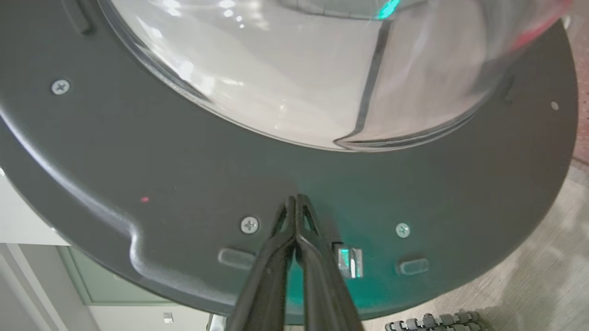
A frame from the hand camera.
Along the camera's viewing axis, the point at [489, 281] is 0.49 meters out.
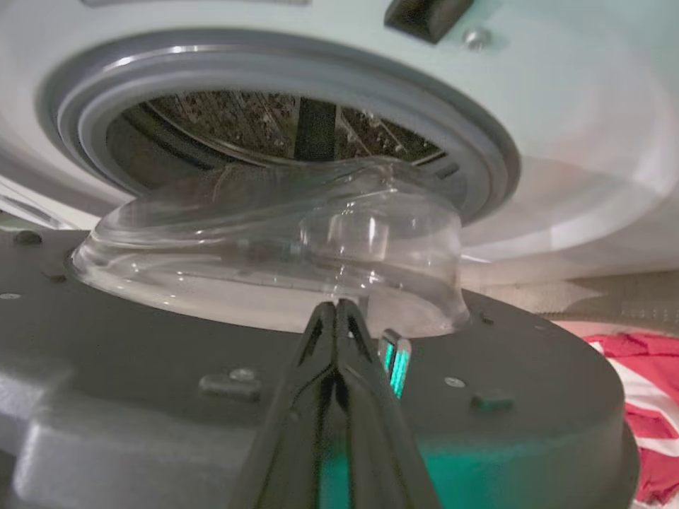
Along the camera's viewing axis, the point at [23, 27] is 0.14 meters out.
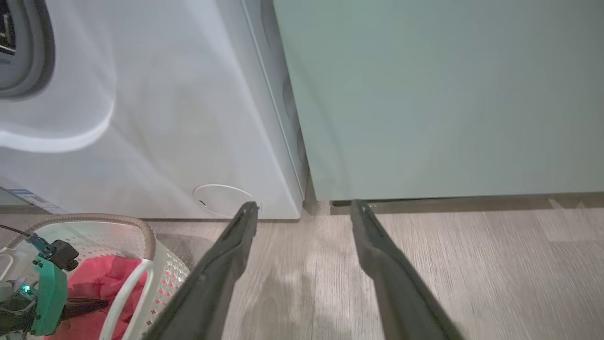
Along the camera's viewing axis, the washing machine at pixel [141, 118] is 0.24 meters out.
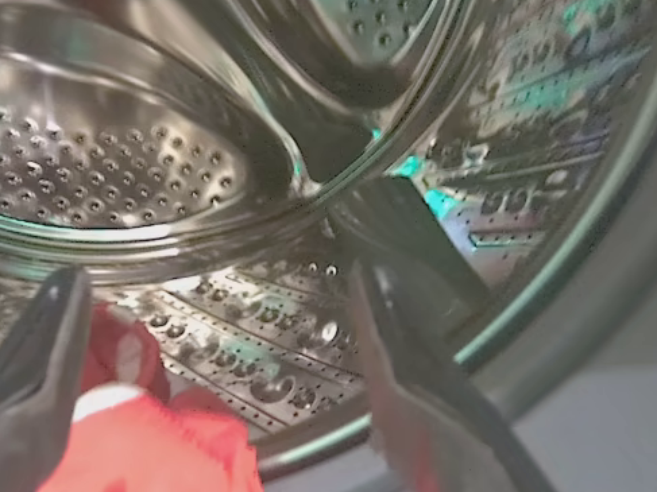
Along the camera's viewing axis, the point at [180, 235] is 0.50 meters out.
